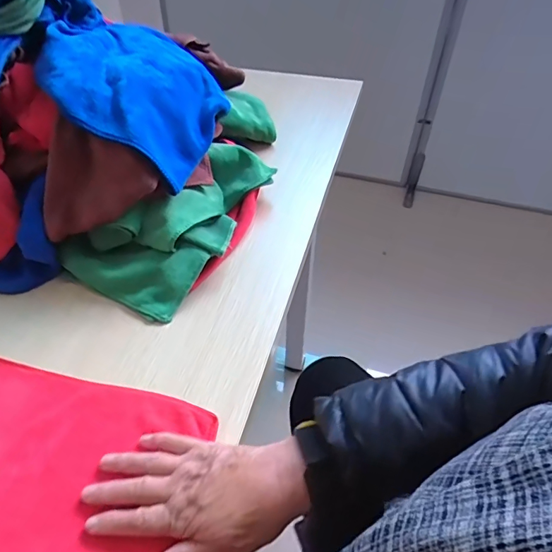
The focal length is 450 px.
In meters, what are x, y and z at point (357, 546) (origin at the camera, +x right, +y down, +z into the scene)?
(0.040, 0.132, 0.224)

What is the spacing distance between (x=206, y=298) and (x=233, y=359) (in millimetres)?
94

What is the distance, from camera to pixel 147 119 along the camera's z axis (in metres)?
0.539

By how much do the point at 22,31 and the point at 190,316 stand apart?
1.460ft

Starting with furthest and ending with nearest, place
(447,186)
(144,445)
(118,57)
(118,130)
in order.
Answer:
(447,186), (118,57), (118,130), (144,445)

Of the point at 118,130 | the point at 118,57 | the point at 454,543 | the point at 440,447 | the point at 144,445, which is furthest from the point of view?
the point at 118,57

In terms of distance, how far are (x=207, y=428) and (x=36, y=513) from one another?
0.492ft

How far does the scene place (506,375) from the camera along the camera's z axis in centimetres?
33.7

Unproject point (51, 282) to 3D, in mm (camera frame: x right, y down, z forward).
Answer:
(-286, 7, 563)

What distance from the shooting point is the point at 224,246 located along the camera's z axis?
0.566 m

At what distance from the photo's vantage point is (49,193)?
519mm

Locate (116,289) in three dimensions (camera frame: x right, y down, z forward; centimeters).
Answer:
(-19.3, 1.5, 53.6)

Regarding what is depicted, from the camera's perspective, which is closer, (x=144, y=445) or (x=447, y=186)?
(x=144, y=445)

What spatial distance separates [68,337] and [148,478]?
0.746 feet

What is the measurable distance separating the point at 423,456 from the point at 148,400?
0.252m

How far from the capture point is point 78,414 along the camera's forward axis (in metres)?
0.419

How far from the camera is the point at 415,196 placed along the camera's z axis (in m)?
2.451

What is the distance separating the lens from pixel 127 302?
529 millimetres

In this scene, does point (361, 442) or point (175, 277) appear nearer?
point (361, 442)

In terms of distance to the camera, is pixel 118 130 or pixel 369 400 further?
pixel 118 130

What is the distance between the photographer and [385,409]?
0.336 metres

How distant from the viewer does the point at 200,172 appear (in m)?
0.615

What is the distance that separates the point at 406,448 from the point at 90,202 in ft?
1.401
